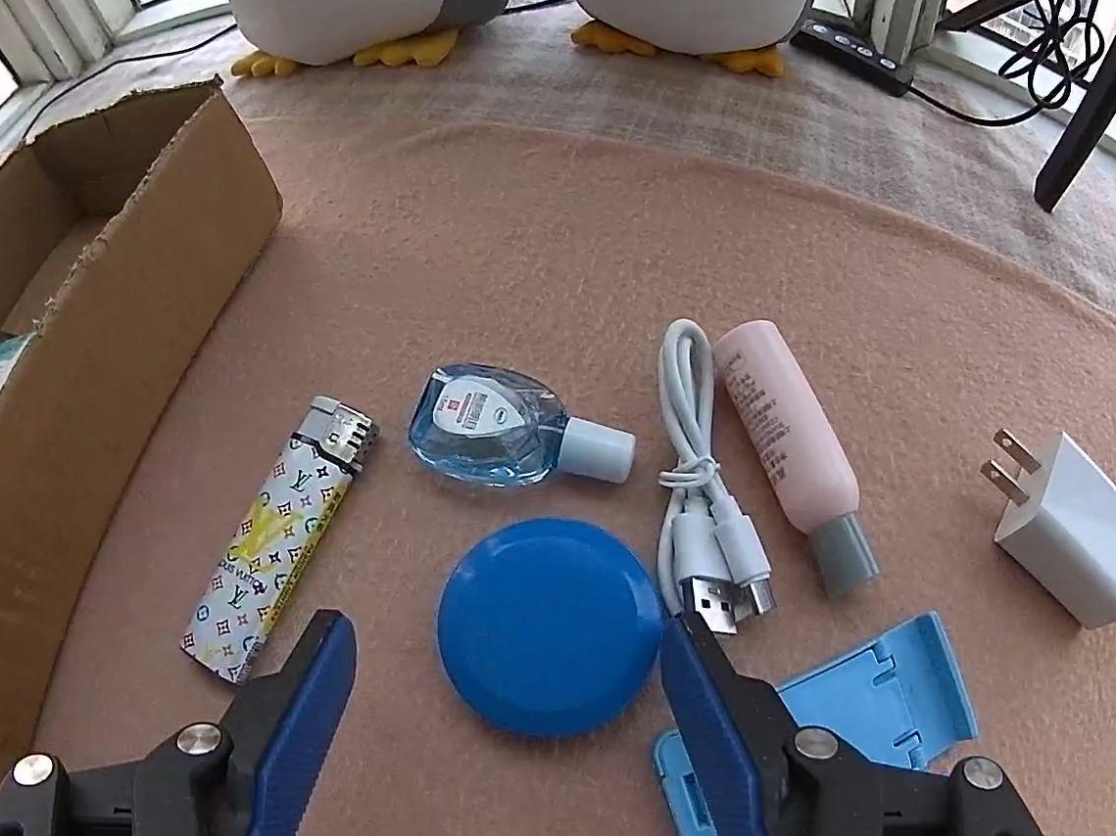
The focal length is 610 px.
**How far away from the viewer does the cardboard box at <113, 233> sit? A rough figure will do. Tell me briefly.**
In camera coordinates, the cardboard box at <113, 233> has a depth of 13 centimeters.

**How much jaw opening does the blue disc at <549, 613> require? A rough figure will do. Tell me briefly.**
Edge to edge, the blue disc at <549, 613> spans 5 centimeters.

